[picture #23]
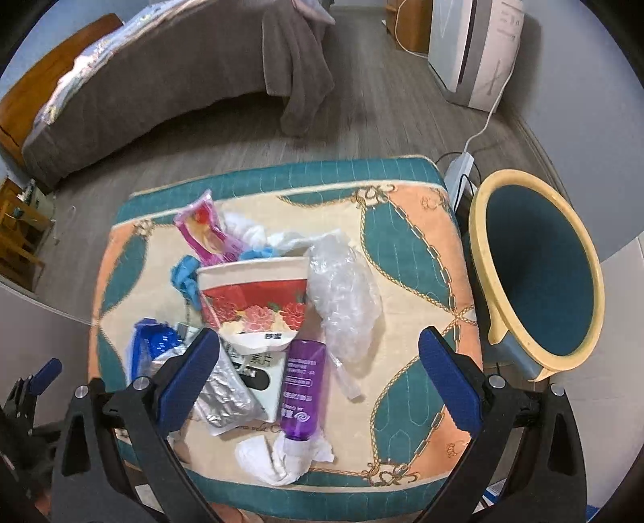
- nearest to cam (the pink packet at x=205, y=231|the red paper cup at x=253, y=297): red paper cup
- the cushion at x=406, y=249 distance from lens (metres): 0.247
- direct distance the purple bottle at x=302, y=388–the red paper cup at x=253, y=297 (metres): 0.086
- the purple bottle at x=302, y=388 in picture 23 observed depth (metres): 0.187
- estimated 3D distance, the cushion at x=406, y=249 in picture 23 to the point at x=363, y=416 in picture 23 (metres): 0.171
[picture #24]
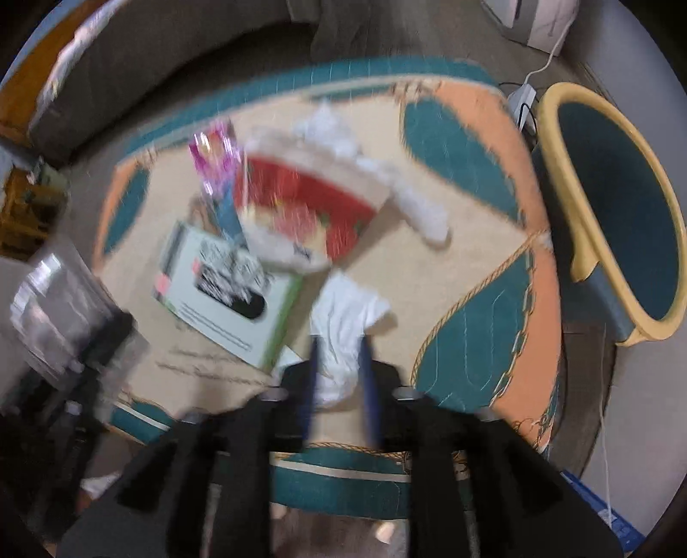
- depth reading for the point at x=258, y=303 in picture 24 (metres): 0.168
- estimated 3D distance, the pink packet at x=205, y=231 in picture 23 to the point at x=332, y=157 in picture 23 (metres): 0.495
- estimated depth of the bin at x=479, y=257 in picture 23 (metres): 0.195
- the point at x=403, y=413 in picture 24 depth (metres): 0.075
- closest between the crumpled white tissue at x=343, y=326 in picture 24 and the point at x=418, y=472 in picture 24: point at x=418, y=472 in picture 24
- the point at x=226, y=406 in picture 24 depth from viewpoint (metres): 0.182
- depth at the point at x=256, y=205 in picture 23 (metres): 0.288
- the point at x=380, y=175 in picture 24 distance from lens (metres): 0.167
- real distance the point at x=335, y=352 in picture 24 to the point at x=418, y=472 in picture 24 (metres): 0.115
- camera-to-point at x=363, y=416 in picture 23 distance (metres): 0.190
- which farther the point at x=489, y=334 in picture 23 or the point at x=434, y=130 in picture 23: point at x=434, y=130 in picture 23
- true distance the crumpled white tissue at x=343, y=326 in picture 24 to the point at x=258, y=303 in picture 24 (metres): 0.058
